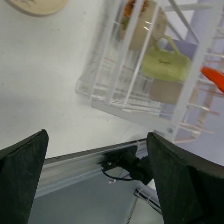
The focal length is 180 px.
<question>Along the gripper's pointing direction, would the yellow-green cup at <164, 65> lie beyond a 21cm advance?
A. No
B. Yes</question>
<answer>B.</answer>
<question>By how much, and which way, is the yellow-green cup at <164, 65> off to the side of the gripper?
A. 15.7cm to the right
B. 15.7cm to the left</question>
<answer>A.</answer>
